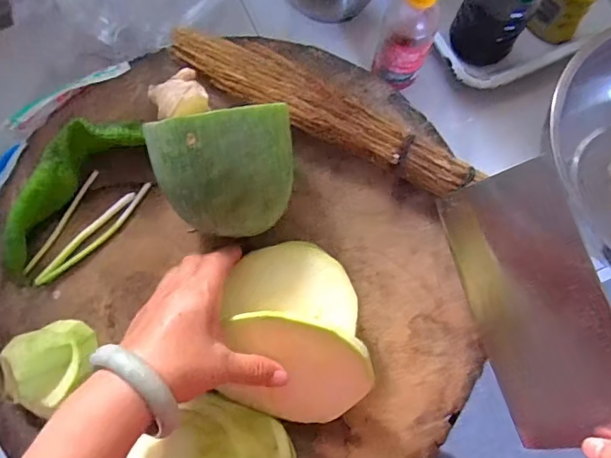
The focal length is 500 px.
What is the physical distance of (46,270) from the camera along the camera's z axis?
44.6 centimetres

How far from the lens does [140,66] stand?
49.8 centimetres

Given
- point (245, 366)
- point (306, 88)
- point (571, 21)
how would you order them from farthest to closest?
point (571, 21)
point (306, 88)
point (245, 366)

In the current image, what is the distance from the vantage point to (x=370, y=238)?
468 mm

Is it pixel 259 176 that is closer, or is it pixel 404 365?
pixel 259 176

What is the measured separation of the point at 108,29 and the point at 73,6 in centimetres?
3.5

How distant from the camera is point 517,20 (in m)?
0.53

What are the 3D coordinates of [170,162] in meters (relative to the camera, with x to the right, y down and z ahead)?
(-0.102, -0.050, 0.374)

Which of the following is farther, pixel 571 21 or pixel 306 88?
pixel 571 21

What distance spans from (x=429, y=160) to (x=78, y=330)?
34.5 centimetres

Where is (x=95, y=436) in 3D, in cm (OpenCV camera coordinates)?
(-11.6, 11.5, 27.5)

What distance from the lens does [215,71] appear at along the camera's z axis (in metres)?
0.48

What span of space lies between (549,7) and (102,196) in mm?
525

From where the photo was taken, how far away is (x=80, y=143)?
1.466 feet

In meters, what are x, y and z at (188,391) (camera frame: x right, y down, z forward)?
(-0.074, 0.103, 0.315)

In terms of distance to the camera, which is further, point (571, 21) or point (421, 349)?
point (571, 21)

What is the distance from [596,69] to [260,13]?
0.40m

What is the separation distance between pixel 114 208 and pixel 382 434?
317 mm

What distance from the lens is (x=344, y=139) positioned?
1.485 feet

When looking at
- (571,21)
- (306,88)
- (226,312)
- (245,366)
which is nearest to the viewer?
(245,366)

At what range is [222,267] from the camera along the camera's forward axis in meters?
0.39

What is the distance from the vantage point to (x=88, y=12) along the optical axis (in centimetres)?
47.6

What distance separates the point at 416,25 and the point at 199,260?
323mm
